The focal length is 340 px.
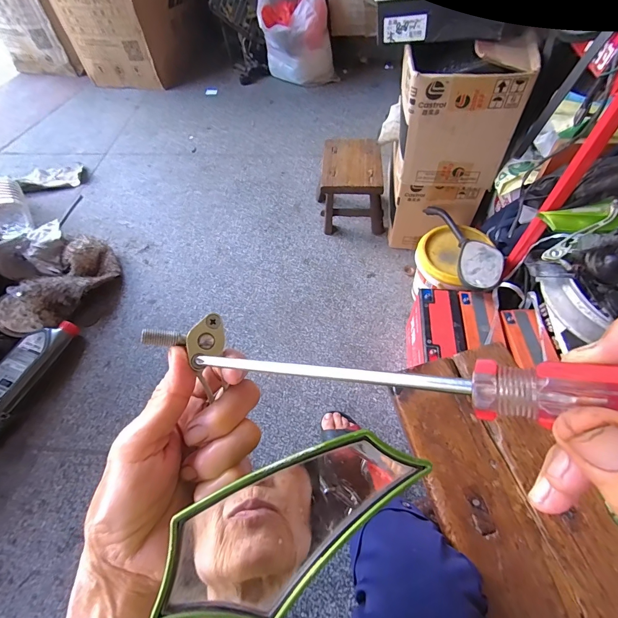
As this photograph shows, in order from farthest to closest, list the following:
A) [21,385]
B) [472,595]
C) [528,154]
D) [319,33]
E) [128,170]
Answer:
1. [319,33]
2. [128,170]
3. [21,385]
4. [528,154]
5. [472,595]

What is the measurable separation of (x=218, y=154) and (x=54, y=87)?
1087 millimetres

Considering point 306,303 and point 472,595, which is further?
point 306,303

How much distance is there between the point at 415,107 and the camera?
639mm

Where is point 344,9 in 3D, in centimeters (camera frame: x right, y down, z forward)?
(14.7, -123.2, 138.4)

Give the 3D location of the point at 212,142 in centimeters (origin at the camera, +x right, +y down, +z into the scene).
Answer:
(-38.5, -66.6, 134.6)

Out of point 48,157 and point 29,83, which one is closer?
point 48,157

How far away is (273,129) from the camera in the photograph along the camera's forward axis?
1370 millimetres

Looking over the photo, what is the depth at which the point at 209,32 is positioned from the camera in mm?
1624

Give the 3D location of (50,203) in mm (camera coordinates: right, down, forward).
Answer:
(-895, -363, 1165)

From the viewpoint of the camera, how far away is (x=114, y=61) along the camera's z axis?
60.70 inches

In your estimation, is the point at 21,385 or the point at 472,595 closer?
the point at 472,595

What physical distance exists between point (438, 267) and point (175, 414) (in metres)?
0.689

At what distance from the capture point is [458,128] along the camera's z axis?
65.4 centimetres

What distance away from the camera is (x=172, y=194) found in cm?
120.7

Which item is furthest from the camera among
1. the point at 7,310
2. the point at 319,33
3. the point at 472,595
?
the point at 319,33

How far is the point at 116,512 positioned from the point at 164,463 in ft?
0.096

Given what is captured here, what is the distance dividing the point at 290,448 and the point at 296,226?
2.198 ft

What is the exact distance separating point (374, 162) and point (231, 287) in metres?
0.529

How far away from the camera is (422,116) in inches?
25.53

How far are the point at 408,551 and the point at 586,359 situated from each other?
0.243 m

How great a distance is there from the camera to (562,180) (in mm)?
550

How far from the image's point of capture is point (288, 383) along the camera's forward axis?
31.11 inches
